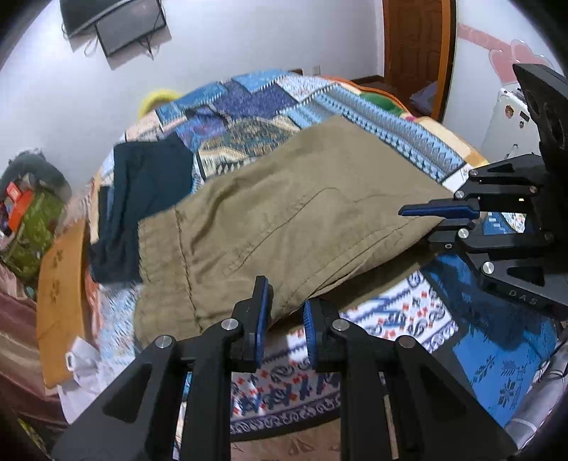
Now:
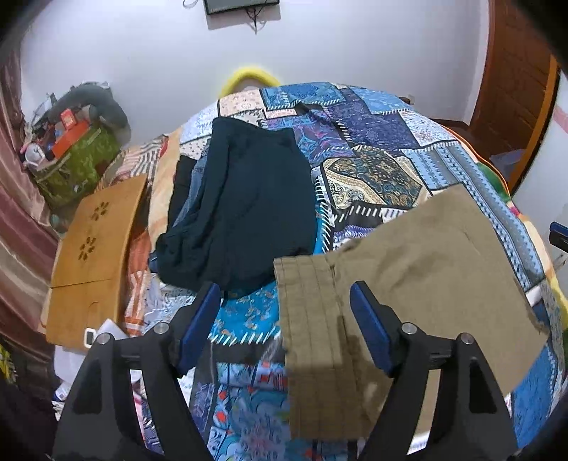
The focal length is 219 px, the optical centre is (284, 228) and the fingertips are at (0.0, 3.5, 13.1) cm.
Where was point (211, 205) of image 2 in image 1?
[119, 212]
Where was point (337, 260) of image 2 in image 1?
[182, 205]
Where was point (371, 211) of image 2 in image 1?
[234, 166]
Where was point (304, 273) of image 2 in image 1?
[159, 225]
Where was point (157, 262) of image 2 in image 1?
[92, 269]
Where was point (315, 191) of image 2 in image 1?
[192, 171]
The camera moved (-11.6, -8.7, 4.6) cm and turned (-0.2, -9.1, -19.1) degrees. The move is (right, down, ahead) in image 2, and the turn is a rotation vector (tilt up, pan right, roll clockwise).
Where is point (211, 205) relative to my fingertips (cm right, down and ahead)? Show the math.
Same point in image 1: (119, 212)
Lens distortion: too large to triangulate
Estimated depth ≈ 31.7 cm
Right of the camera ≈ -11.0 cm
Down from the camera ≈ -3.5 cm
From the fingertips = (right, down, depth) - fingertips = (-11.0, -3.5, 31.7) - (0.0, 3.5, 13.1) = (-11.0, -7.0, 18.6) cm
Would the fingertips close on that exact spot? no
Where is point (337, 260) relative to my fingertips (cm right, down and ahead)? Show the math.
Same point in image 1: (182, 205)
Lens distortion: too large to triangulate
Estimated depth ≈ 20.1 cm
Right of the camera = (x - centre x) * depth / focal length = (337 - 284) * 20.1 / 219 = 4.9 cm
Down from the camera = (y - centre y) * depth / focal length = (260 - 228) * 20.1 / 219 = 2.9 cm
From the fingertips = (right, down, depth) - fingertips = (4.9, 2.9, 20.1) - (0.0, 3.5, 13.1) = (4.9, -0.6, 7.0) cm
Would the fingertips close on that exact spot? no
